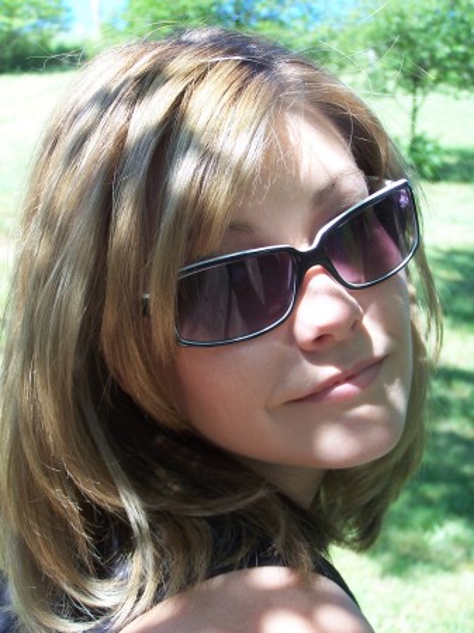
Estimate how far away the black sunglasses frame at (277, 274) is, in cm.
64.2
